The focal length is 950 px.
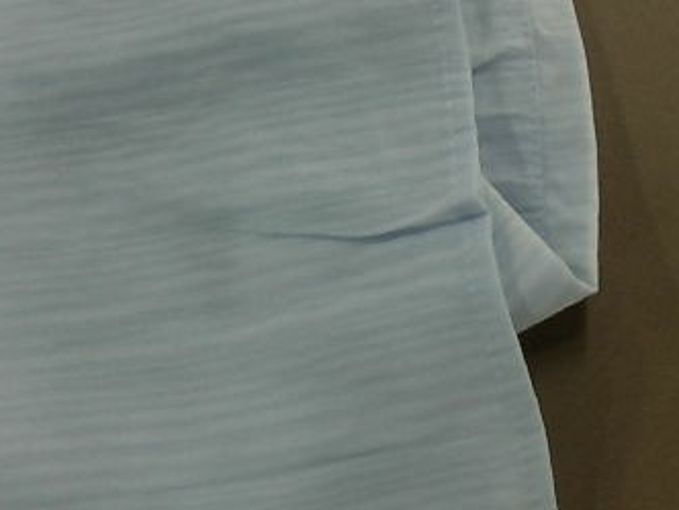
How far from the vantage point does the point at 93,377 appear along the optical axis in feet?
0.86

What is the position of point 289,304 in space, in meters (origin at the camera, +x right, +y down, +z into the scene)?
(-0.013, 0.013, 0.251)

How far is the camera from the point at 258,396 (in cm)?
25.2

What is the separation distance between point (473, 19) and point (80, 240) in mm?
122

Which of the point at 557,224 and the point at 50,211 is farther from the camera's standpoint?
the point at 50,211

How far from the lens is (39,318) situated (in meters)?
0.27

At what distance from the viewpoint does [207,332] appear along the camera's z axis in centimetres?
25.6

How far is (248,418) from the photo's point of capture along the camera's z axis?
252 millimetres

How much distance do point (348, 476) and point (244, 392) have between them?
3.4cm

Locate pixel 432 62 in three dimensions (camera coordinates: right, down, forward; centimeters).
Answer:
(2.4, -5.0, 24.4)

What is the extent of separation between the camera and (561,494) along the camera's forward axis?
23.3 cm

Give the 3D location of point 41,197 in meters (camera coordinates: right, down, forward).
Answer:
(-0.081, -0.016, 0.272)

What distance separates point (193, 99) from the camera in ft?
0.86

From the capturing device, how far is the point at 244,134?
258 mm

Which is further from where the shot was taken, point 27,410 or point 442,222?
point 27,410

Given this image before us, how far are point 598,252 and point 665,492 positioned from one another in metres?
0.06

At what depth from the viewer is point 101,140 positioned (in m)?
0.27

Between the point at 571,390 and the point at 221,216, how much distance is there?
0.10 m

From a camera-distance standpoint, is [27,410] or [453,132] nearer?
[453,132]

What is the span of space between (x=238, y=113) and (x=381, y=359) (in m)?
0.08

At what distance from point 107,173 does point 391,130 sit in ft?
0.26
